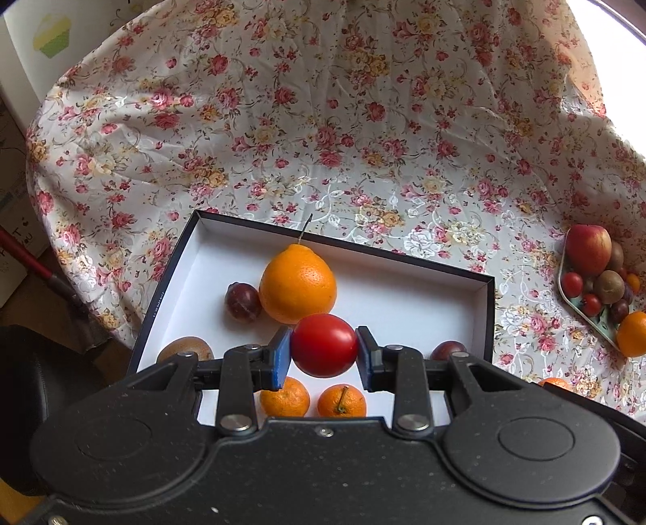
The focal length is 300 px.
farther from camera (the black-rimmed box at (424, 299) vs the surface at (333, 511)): the black-rimmed box at (424, 299)
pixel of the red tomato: (323, 343)
